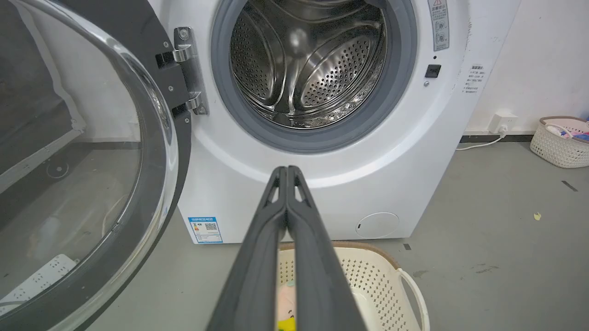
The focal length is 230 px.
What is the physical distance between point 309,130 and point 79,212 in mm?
387

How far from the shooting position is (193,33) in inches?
13.16

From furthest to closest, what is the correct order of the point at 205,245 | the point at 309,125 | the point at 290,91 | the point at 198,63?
the point at 290,91 > the point at 205,245 > the point at 309,125 > the point at 198,63

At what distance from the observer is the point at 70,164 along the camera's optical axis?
238 millimetres

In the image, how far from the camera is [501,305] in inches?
19.66

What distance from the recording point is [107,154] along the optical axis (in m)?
0.268

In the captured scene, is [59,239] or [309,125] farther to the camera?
[309,125]

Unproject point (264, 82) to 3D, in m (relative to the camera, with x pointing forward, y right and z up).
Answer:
(0.732, -0.085, 0.260)

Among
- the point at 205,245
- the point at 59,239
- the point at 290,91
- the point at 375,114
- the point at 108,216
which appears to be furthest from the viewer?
the point at 290,91

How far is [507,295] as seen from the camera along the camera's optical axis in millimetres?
514

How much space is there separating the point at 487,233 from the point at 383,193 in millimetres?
444

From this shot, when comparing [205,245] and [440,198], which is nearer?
[205,245]

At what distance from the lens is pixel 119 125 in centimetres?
26.0

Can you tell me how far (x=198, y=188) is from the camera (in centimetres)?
48.7

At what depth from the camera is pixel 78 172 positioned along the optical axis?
249mm

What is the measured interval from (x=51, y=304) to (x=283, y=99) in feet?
2.320

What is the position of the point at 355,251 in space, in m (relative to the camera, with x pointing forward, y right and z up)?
(0.477, 0.139, -0.193)

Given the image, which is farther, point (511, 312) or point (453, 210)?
point (453, 210)

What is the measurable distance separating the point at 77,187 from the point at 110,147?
57 mm

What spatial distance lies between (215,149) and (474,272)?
720mm

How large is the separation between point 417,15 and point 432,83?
0.118 metres

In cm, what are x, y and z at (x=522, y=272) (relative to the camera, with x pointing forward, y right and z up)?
(55.7, 62.2, -29.7)

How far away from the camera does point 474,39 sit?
0.327 m
